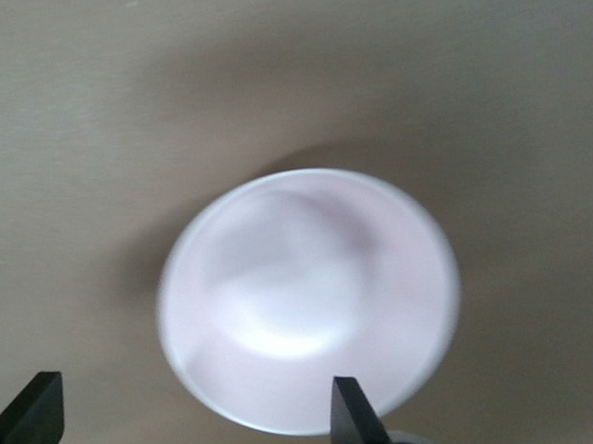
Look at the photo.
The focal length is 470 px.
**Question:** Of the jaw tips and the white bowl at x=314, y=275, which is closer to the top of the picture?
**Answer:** The white bowl at x=314, y=275 is nearer the top of the picture than the jaw tips.

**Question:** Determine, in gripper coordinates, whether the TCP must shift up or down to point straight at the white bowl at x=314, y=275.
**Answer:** Move up.

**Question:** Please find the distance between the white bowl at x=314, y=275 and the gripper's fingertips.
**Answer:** Around 8.8 cm, I'd say.

